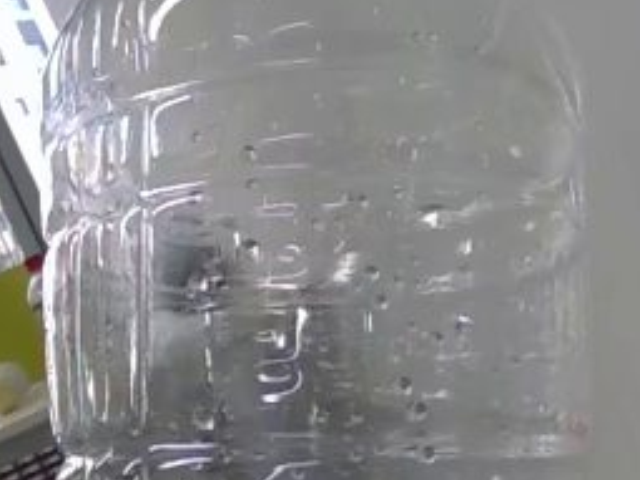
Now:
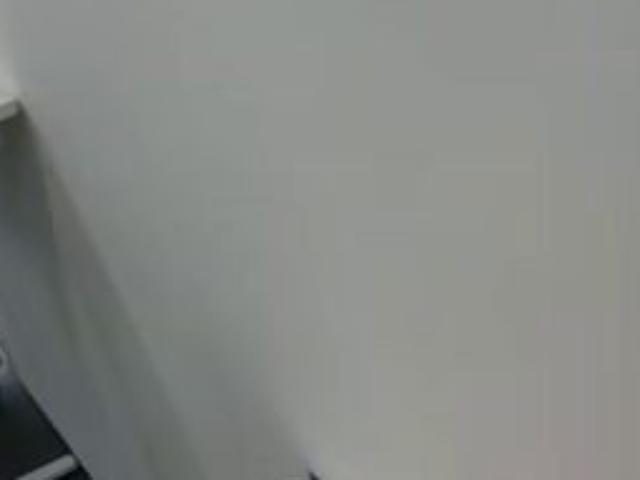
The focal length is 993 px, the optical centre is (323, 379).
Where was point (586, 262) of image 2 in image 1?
out of view
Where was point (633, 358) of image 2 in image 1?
out of view
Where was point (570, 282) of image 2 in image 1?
out of view
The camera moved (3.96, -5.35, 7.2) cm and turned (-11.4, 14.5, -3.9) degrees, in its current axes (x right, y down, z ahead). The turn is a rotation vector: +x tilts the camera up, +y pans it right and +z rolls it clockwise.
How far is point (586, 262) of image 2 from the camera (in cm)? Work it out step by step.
Match in image 1: out of view, so can't triangulate
Depth ≈ 44.9 cm
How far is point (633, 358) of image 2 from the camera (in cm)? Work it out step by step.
Match in image 1: out of view, so can't triangulate
Depth ≈ 44.9 cm
